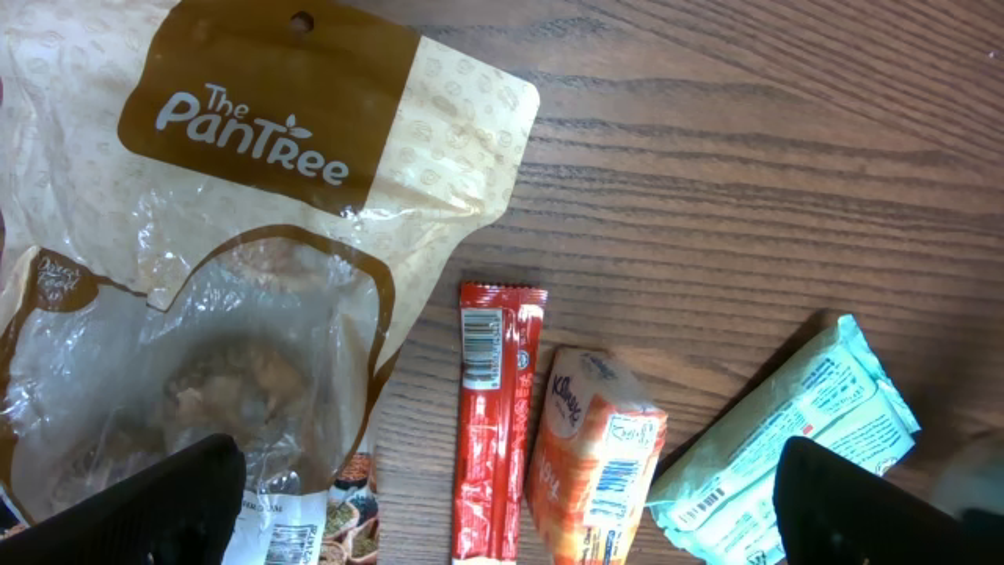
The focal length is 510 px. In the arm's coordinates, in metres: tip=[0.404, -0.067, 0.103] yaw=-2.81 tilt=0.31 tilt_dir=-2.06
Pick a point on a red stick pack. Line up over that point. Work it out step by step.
Red stick pack: at (499, 308)
Spot straight below the gripper: (436, 303)
Error right in the picture ≈ 0.024 m
Error up in the picture ≈ -0.002 m
Picture right, in the arm's axes = (cos(yaw), sin(yaw)) = (cos(-2.81), sin(-2.81)) = (-0.946, -0.326)
Picture up, in the arm's axes = (-sin(yaw), cos(yaw)) = (0.326, -0.946)
Move = error right * picture right + error up * picture up = 0.024 * (-0.946, -0.326) + (-0.002) * (0.326, -0.946) = (-0.023, -0.006) m
Goal = tip + move = (0.404, -0.067) + (-0.023, -0.006) = (0.381, -0.073) m
Length of the move = sqrt((-0.023)^2 + (-0.006)^2) = 0.024 m
Lined up to begin with (within 0.02 m)? 0.024 >= 0.02, so no
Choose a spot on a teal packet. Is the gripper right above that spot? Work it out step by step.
Teal packet: at (827, 400)
Spot straight below the gripper: (436, 303)
Error right in the picture ≈ 0.169 m
Error up in the picture ≈ -0.049 m
Picture right, in the arm's axes = (cos(yaw), sin(yaw)) = (cos(-2.81), sin(-2.81)) = (-0.946, -0.326)
Picture up, in the arm's axes = (-sin(yaw), cos(yaw)) = (0.326, -0.946)
Move = error right * picture right + error up * picture up = 0.169 * (-0.946, -0.326) + (-0.049) * (0.326, -0.946) = (-0.176, -0.009) m
Goal = tip + move = (0.404, -0.067) + (-0.176, -0.009) = (0.228, -0.076) m
Length of the move = sqrt((-0.176)^2 + (-0.009)^2) = 0.176 m
Lined up (within 0.02 m)? 0.176 >= 0.02, so no
